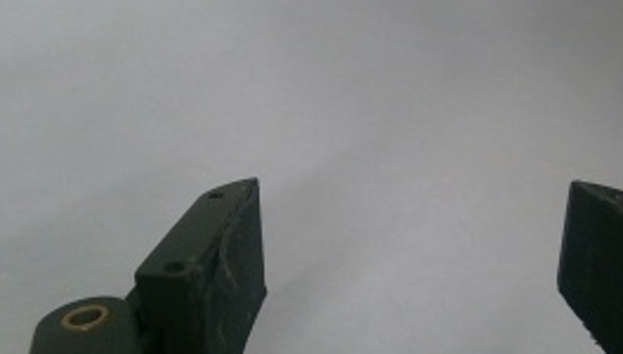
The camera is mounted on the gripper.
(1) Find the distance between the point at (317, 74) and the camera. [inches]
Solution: The point at (317, 74) is at a depth of 7.5 in.
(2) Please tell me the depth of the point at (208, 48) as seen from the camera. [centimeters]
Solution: The estimated depth of the point at (208, 48) from the camera is 18.4 cm.
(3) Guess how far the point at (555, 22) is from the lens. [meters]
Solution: The point at (555, 22) sits 0.249 m from the camera.
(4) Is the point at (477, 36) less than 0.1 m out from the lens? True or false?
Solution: false
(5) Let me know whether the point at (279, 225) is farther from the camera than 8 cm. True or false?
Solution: true
